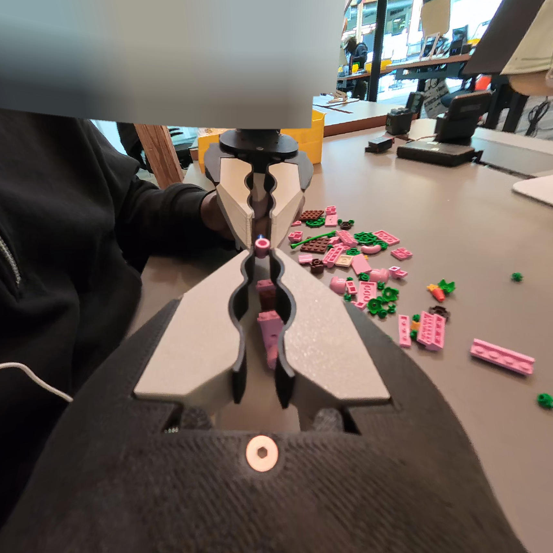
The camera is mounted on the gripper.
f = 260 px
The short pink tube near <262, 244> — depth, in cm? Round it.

Looks like 14 centimetres.

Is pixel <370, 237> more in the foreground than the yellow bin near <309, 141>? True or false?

True

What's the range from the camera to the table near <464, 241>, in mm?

Approximately 311 millimetres.

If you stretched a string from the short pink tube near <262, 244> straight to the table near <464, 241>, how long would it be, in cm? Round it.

~28 centimetres

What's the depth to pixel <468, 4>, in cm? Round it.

Roughly 451 centimetres from the viewpoint.

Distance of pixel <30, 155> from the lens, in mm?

Maybe 216 millimetres.

